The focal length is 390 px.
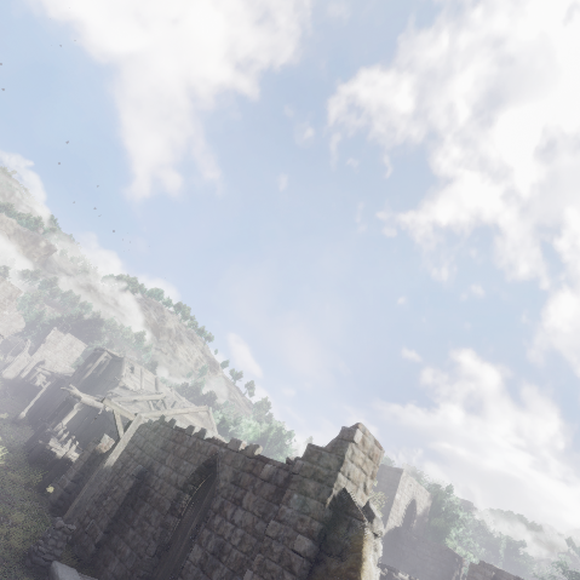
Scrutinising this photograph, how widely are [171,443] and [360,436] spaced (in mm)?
8556

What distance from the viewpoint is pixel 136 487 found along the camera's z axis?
1408cm

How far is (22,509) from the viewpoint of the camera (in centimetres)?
1512

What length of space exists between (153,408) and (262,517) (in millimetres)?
32323

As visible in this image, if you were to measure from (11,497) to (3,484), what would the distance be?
90 cm

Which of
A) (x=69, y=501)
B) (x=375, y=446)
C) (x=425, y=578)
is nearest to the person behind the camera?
(x=375, y=446)

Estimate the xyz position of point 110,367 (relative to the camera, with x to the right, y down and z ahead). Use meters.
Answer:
(-21.58, 9.39, 46.54)

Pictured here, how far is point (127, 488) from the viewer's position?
554 inches

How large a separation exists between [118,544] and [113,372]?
3482 cm

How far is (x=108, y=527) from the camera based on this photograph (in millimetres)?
13377

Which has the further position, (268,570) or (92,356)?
(92,356)

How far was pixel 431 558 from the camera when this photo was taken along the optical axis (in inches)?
1190

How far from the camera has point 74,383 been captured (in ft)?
144

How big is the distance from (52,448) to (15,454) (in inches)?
171

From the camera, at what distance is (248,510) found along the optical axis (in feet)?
33.1

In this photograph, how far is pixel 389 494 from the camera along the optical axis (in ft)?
114

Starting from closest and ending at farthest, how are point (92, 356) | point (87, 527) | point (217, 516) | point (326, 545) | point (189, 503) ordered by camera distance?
point (326, 545), point (217, 516), point (189, 503), point (87, 527), point (92, 356)

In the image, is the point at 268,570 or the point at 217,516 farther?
the point at 217,516

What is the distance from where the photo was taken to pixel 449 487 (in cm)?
3819

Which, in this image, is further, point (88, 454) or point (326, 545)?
point (88, 454)

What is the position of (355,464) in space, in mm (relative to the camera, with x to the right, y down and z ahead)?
(1535, 4103, 9059)

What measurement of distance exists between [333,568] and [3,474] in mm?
17934

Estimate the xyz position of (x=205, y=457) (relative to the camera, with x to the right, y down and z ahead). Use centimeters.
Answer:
(-279, 552, 1272)
